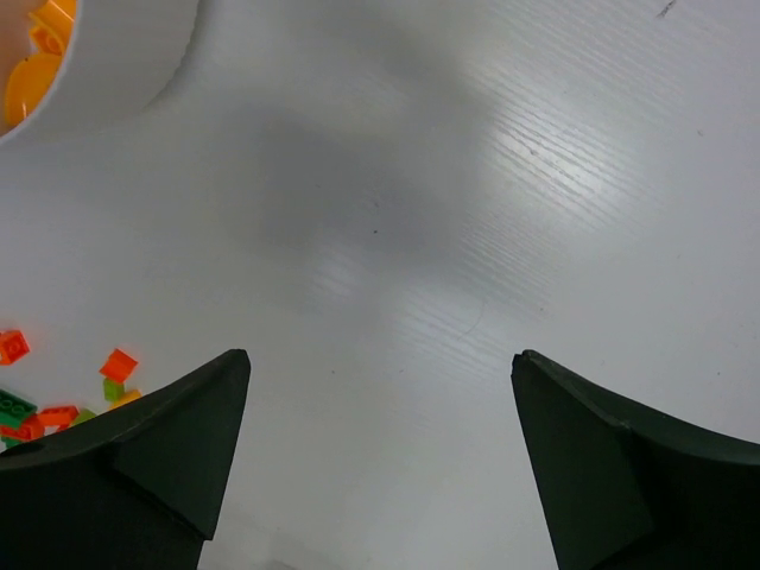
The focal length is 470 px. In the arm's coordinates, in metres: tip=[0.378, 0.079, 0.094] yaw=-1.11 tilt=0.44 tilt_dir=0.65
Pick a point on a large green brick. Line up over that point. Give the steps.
Large green brick: at (14, 409)
Where the gripper would land: (399, 246)
Error right in the image ≈ -0.258 m
Error up in the image ≈ -0.120 m
Image right, in the arm's axes = (cos(yaw), sin(yaw)) = (cos(-1.11), sin(-1.11)) = (0.445, -0.896)
Image up, in the arm's axes = (-sin(yaw), cos(yaw)) = (0.896, 0.445)
Move = error right * image right + error up * image up = -0.258 * (0.445, -0.896) + (-0.120) * (0.896, 0.445) = (-0.222, 0.178) m
Goal = tip + move = (0.378, 0.079) + (-0.222, 0.178) = (0.156, 0.257) m
Distance to move = sqrt((-0.222)^2 + 0.178^2) = 0.285 m
Lined up already (within 0.02 m)? 0.285 >= 0.02, so no
